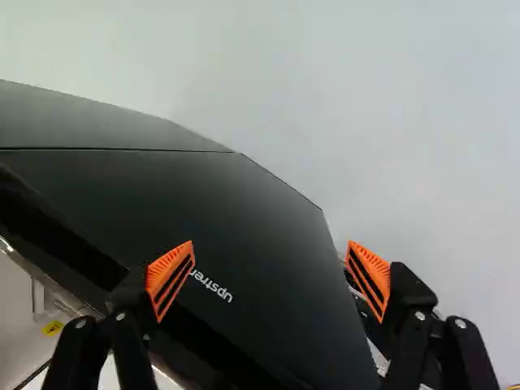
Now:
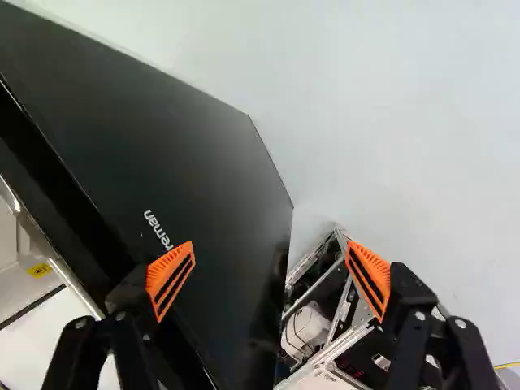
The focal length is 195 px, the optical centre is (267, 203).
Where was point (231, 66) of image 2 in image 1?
[223, 111]
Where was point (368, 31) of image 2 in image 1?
[346, 72]
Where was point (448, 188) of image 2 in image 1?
[441, 210]
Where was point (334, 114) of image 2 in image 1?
[322, 148]
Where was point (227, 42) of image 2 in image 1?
[219, 91]
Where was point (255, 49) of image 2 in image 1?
[244, 96]
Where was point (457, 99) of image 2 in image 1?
[440, 126]
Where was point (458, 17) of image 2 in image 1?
[432, 50]
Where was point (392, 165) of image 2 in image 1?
[384, 191]
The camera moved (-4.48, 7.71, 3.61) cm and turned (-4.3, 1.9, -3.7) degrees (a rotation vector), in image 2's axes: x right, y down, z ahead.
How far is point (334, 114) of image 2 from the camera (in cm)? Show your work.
In image 1: (322, 148)
Lens distortion: small
With the camera's turn undone = (322, 148) rotated by (4.3, -1.9, 3.7) degrees = (320, 136)
Disparity in y = 136 - 114 = 22 px
Pixels from centre = 136 - 203 = -67 px
Depth = (focal length * move down - pixels from centre * move ahead) / disparity = (195 * 7.71 - (-67) * 3.61) / 22 = (1503.45 - (-241.87)) / 22 = 1745.32 / 22 = 79.3 cm
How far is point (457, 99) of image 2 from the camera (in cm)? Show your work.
In image 1: (440, 126)
Lens distortion: too large to triangulate
Depth by eye ≈ 69.9 cm
